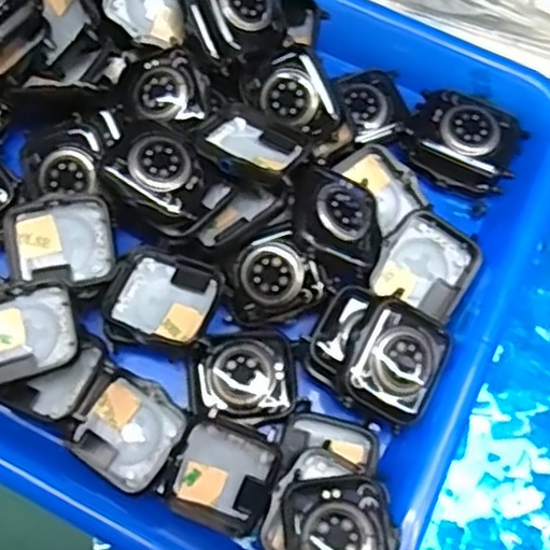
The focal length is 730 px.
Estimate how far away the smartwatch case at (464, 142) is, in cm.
31.9
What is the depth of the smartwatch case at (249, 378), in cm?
29.1
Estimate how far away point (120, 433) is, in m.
0.283
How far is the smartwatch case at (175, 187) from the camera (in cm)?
29.5
